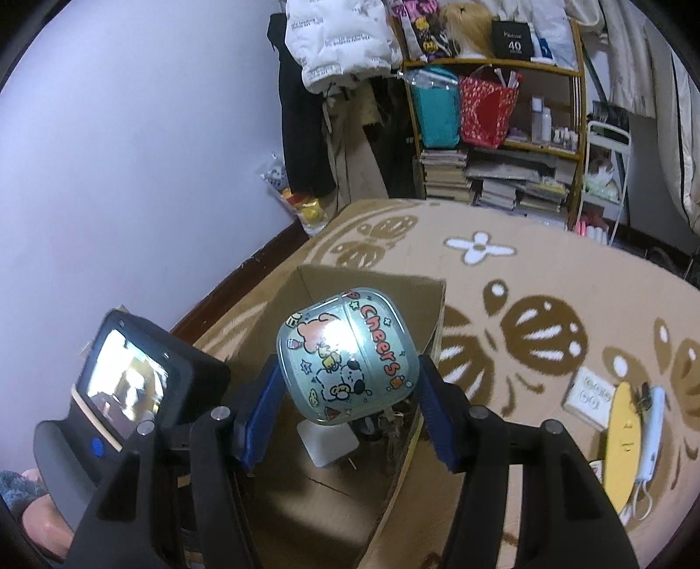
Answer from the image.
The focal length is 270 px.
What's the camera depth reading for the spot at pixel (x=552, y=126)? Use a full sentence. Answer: From where the picture was taken, the spot at pixel (x=552, y=126) is about 69.2 centimetres away.
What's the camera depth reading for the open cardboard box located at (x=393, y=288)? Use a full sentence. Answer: From where the picture was taken, the open cardboard box located at (x=393, y=288) is about 23.3 centimetres away.
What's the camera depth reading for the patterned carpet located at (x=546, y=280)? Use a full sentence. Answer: From where the picture was taken, the patterned carpet located at (x=546, y=280) is about 30.4 centimetres away.
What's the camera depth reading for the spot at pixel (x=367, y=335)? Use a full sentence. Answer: From where the picture was taken, the spot at pixel (x=367, y=335) is about 10.0 centimetres away.
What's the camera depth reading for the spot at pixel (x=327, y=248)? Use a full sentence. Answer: From where the picture was taken, the spot at pixel (x=327, y=248) is about 50.2 centimetres away.
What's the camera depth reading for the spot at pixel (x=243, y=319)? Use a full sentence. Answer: From where the picture was taken, the spot at pixel (x=243, y=319) is about 40.8 centimetres away.
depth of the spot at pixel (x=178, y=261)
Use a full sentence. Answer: The photo places the spot at pixel (x=178, y=261) at a depth of 95.4 centimetres.
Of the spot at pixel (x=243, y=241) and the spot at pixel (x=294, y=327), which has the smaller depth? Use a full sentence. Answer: Comparing how far the spot at pixel (x=243, y=241) and the spot at pixel (x=294, y=327) are from the camera, the nearer is the spot at pixel (x=294, y=327).
